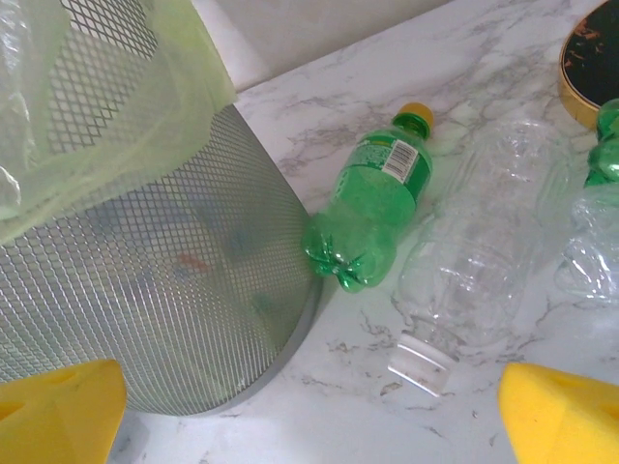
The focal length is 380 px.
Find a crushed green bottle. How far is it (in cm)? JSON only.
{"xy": [351, 237], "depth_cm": 23.3}
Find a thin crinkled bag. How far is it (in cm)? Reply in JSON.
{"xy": [114, 87], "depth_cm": 12.6}
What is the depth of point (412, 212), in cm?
26.5
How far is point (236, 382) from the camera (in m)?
0.25
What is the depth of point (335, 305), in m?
0.28
